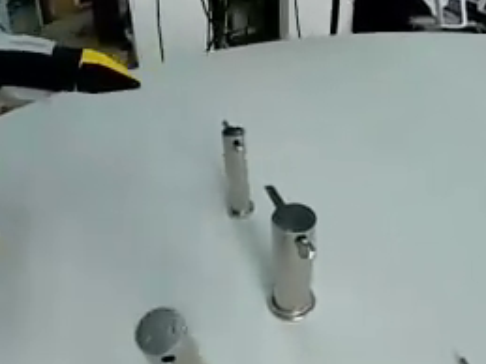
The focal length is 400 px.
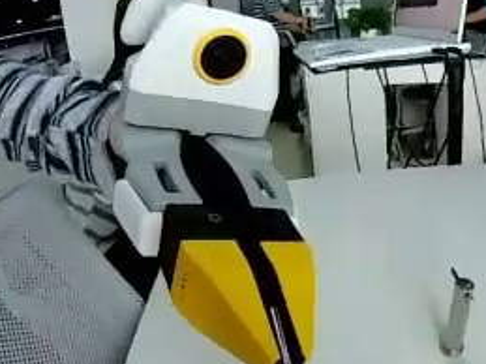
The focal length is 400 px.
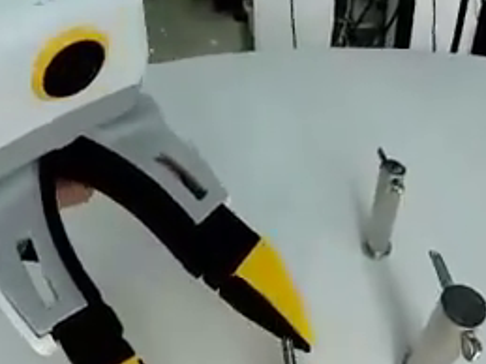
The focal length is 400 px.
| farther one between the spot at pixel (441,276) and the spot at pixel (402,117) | spot at pixel (402,117) |
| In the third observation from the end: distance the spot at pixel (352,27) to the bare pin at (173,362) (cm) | 247.2 |
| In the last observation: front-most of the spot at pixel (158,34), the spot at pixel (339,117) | spot at pixel (339,117) |
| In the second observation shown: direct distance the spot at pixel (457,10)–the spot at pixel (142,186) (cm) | 60.1 |
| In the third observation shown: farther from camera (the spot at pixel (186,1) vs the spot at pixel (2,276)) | spot at pixel (186,1) |
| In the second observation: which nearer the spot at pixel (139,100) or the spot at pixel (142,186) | spot at pixel (142,186) |
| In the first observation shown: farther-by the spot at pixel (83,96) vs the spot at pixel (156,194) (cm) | 17.7 |
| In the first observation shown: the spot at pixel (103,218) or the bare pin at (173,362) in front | bare pin at (173,362) |
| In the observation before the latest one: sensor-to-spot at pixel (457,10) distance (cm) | 53.0 |
